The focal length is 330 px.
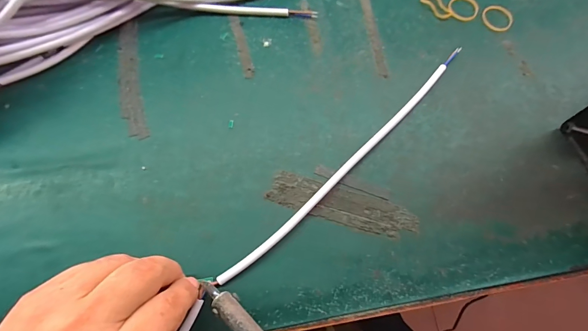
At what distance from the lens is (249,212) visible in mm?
263

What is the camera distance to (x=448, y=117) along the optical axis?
11.41 inches

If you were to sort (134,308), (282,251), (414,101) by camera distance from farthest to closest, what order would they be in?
(414,101) → (282,251) → (134,308)

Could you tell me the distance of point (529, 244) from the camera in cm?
24.7

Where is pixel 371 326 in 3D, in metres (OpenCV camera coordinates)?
(0.097, 0.198, 0.395)

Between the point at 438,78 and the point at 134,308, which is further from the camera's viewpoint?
the point at 438,78

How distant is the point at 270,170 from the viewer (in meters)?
0.28

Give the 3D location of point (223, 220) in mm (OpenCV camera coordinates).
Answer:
(-54, 43, 261)

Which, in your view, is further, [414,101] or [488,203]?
[414,101]

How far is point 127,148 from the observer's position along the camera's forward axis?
286 mm

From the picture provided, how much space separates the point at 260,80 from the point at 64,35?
18.3cm

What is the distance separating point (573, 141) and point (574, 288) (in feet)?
3.19

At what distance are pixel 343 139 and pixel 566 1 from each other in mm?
298

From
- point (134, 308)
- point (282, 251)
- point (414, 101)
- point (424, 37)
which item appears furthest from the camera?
point (424, 37)

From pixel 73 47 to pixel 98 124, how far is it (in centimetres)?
8.7

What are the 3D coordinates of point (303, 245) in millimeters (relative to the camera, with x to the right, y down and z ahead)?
(8, 61, 251)

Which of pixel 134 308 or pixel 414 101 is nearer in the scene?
pixel 134 308

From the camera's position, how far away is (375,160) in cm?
27.6

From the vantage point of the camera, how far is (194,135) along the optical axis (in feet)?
0.94

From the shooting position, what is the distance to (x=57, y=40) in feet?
1.03

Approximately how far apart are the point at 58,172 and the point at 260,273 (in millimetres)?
185

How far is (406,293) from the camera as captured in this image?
236mm

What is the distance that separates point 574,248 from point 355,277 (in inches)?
6.86
